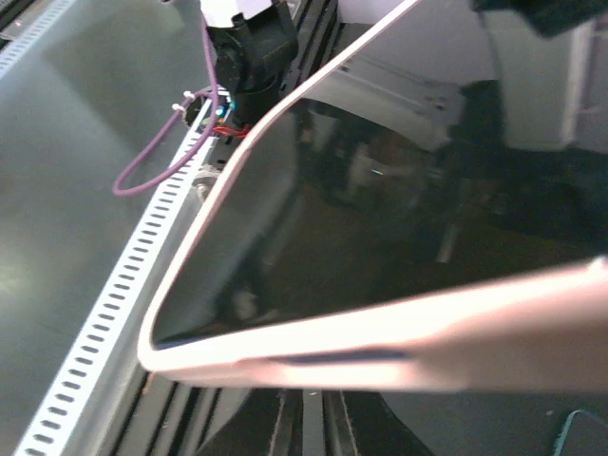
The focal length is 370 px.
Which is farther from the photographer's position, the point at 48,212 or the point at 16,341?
the point at 48,212

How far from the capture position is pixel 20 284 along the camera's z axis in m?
0.395

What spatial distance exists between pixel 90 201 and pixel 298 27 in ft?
1.391

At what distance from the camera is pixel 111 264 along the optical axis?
0.403 meters

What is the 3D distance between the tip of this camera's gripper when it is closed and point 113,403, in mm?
319

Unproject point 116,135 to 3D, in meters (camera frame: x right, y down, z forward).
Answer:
(-0.249, -0.127, 0.500)

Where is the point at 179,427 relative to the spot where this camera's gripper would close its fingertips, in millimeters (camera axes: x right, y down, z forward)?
(-109, 140, 228)

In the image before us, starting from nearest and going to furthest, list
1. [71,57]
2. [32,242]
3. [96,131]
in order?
1. [32,242]
2. [96,131]
3. [71,57]

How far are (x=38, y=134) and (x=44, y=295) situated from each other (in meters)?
0.252

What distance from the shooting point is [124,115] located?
0.518 meters

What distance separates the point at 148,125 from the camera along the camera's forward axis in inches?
19.89

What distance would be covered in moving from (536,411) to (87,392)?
1.310 feet

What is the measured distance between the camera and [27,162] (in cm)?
48.2

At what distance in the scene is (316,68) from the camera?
555mm

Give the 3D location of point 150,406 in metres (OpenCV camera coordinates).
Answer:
(-0.135, 0.159, 0.331)

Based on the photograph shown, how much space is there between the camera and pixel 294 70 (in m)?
0.538

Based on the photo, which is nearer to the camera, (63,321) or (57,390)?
(57,390)

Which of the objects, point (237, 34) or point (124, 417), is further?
point (237, 34)

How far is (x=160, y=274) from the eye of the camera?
394 mm

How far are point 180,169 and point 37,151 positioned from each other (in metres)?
0.207

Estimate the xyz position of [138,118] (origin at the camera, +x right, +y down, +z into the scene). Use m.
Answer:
(-0.225, -0.154, 0.514)

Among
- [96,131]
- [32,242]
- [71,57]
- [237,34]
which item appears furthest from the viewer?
[71,57]

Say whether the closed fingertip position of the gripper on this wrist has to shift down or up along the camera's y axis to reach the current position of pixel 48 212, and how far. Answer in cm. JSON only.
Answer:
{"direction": "up", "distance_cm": 5.4}

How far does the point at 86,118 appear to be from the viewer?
519 millimetres

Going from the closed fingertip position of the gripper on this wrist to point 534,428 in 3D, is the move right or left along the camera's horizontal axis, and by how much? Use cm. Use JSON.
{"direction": "right", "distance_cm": 19.5}

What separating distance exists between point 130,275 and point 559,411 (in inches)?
16.72

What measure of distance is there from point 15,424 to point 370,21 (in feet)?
2.422
